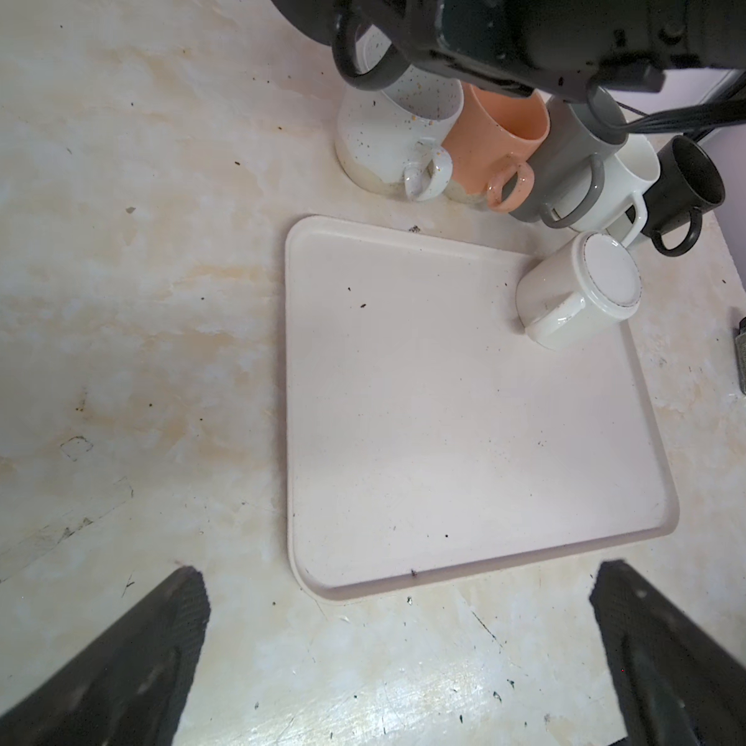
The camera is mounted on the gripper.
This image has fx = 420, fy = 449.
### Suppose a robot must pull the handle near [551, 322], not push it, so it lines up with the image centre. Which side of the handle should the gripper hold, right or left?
Left

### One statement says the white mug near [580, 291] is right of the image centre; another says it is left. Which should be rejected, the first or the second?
The second

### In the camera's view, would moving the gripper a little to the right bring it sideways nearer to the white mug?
Yes

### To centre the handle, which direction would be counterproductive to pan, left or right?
Left

